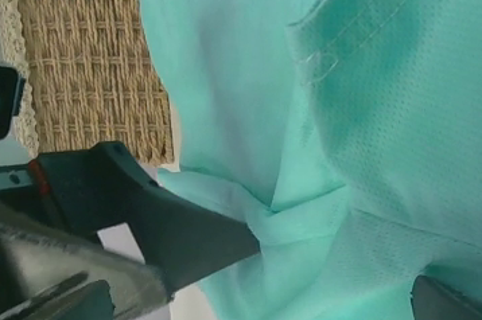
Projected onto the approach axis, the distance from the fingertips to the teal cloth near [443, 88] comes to 0.028 meters.
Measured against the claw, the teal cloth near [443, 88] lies right.
